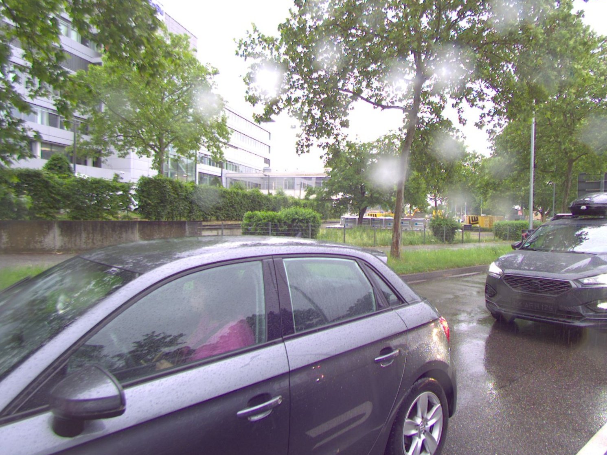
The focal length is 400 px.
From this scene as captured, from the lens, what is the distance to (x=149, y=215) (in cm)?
1769

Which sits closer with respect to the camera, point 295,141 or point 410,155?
point 295,141

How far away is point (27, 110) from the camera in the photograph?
790 centimetres

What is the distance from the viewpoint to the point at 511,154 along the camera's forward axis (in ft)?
75.7

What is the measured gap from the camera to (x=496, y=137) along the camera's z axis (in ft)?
77.8

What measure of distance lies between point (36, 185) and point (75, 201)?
133cm

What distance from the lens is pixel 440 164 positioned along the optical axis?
15.4 meters

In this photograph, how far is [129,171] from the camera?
52.5m

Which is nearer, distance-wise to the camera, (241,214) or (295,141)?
(295,141)

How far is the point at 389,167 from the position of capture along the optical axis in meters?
18.5

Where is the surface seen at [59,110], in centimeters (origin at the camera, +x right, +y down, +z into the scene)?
(-502, -233, 853)

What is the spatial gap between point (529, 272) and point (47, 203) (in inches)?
634

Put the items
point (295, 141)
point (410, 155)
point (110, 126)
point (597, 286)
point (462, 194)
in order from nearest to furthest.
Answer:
point (597, 286) → point (295, 141) → point (410, 155) → point (110, 126) → point (462, 194)

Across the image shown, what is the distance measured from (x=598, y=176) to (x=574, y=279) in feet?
89.5

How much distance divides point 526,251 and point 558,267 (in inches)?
38.2

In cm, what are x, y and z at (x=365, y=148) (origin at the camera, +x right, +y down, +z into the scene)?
(522, -635, 3356)

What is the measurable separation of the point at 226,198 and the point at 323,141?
34.7 ft

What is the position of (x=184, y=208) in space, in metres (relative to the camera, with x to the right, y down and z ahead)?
(-5.85, -0.91, 20.12)

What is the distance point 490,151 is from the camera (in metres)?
24.5

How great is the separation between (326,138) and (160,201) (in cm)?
778

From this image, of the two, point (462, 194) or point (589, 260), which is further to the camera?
point (462, 194)

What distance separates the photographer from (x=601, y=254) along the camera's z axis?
540 centimetres

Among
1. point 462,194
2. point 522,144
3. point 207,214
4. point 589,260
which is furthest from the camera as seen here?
point 462,194
